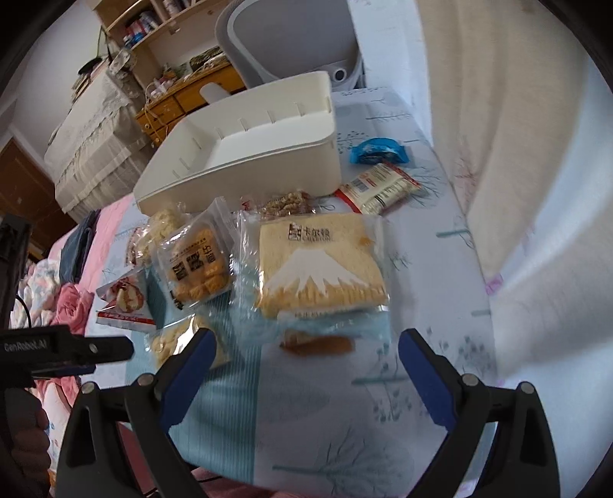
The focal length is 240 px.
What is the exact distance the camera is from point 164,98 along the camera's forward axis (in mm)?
861

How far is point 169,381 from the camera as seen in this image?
69 millimetres

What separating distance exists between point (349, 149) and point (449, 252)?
0.20 meters

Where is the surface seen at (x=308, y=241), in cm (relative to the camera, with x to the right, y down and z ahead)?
(0.0, -1.9, 20.2)

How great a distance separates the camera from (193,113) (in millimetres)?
359

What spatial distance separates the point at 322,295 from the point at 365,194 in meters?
0.14

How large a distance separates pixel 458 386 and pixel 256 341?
0.19m

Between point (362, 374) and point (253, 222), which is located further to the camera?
point (253, 222)

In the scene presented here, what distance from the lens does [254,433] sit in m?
0.17

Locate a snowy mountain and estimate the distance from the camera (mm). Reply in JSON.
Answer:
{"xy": [320, 268], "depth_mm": 188}

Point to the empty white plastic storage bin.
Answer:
(245,153)

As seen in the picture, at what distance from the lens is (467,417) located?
1.96 inches

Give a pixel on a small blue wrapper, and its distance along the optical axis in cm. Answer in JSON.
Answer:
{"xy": [377, 150], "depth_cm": 26.4}

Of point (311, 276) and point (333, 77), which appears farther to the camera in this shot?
point (333, 77)

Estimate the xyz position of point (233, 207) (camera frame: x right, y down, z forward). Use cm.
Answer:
(-9.8, -7.4, 29.1)

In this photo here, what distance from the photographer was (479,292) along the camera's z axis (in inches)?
7.13

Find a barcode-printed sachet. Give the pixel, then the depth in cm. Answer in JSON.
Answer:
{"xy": [379, 188], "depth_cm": 24.5}

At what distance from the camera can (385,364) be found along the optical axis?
0.18 m

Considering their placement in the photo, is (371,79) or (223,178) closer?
(223,178)

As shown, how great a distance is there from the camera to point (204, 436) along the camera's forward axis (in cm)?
18.1

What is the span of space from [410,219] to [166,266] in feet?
0.90
